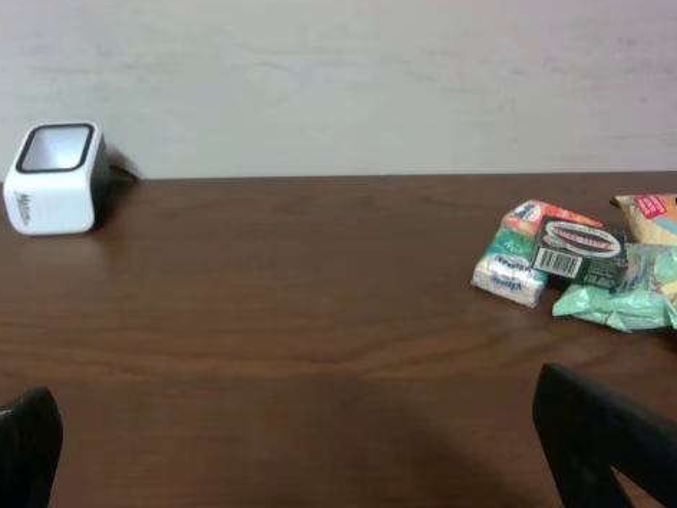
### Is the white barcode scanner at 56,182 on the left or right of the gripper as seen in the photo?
left

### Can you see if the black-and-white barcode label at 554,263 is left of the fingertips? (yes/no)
No

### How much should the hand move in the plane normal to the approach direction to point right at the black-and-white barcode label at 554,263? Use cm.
21.4 to the right, 9.3 down

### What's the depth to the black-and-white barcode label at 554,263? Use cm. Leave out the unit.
36.9

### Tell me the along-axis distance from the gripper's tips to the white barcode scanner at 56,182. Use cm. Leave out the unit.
37.5

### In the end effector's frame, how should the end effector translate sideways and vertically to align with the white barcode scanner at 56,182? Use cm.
23.0 to the left, 6.2 down

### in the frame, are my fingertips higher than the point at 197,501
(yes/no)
Yes

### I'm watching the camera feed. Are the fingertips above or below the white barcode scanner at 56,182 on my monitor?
Below

